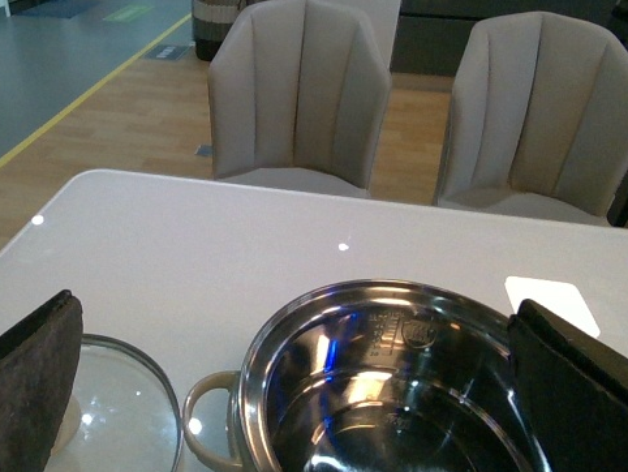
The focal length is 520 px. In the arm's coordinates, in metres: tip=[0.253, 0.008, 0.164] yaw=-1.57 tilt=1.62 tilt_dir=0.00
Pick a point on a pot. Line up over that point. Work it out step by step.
Pot: pixel (390, 406)
Spot straight below the gripper: below the image
Error right in the image ≈ 0.121 m
Error up in the image ≈ 0.225 m
Image right, in the arm's axes = (cos(yaw), sin(yaw)) = (cos(-1.57), sin(-1.57)) = (0.001, -1.000)
Image up, in the arm's axes = (-sin(yaw), cos(yaw)) = (1.000, 0.001)
Move = error right × image right + error up × image up = 0.121 × (0.001, -1.000) + 0.225 × (1.000, 0.001) = (0.225, -0.121) m
Goal = tip + move = (0.253, 0.008) + (0.225, -0.121) = (0.478, -0.113) m
Distance to move = √(0.225² + (-0.121)²) = 0.255 m
Lined up to begin with (within 0.02 m)? 0.255 ≥ 0.02, so no
